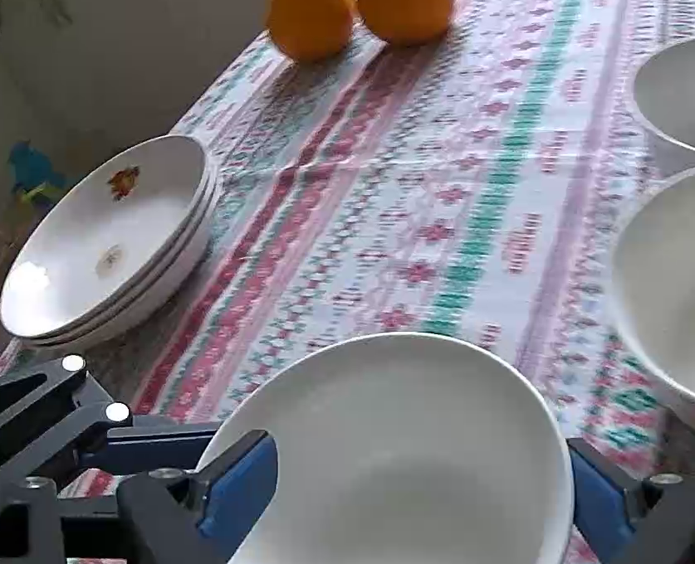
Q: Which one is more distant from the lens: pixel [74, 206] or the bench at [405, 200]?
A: pixel [74, 206]
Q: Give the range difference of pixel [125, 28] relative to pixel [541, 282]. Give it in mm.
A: 1201
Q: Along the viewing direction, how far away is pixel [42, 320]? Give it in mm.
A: 393
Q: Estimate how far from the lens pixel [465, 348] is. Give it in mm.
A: 153
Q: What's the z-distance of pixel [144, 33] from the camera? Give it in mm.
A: 1468
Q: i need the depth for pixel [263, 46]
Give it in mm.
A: 617
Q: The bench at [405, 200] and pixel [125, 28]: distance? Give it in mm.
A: 1432
